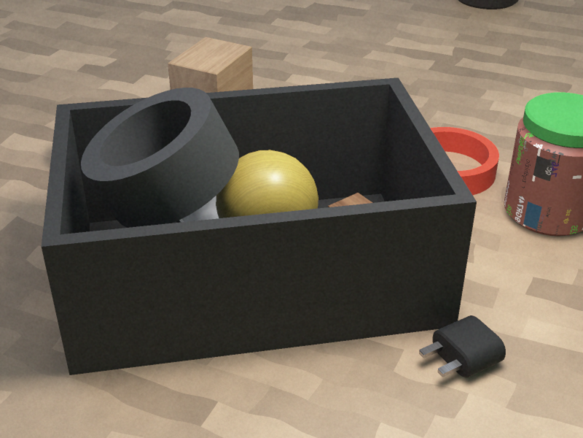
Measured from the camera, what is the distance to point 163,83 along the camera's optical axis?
3.288ft

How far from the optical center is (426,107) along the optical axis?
953 mm

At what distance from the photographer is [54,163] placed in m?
0.628

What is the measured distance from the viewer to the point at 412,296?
629mm

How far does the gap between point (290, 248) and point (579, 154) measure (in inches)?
11.03

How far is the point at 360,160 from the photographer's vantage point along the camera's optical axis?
778mm

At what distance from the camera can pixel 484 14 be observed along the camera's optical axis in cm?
118.1

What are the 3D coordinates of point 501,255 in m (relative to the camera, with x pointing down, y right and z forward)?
(0.032, 0.185, 0.731)

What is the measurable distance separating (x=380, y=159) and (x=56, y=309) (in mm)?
342

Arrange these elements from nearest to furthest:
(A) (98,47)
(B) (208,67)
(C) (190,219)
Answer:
1. (C) (190,219)
2. (B) (208,67)
3. (A) (98,47)

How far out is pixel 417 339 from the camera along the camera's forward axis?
0.646 meters

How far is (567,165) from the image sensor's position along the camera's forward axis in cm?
70.4

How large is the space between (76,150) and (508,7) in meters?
0.738

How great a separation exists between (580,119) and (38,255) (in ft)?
1.589

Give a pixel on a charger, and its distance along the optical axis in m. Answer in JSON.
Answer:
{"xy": [466, 347], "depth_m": 0.605}

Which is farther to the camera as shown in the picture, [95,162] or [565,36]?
[565,36]

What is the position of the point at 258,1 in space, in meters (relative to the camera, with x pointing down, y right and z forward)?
(-0.318, -0.049, 1.218)
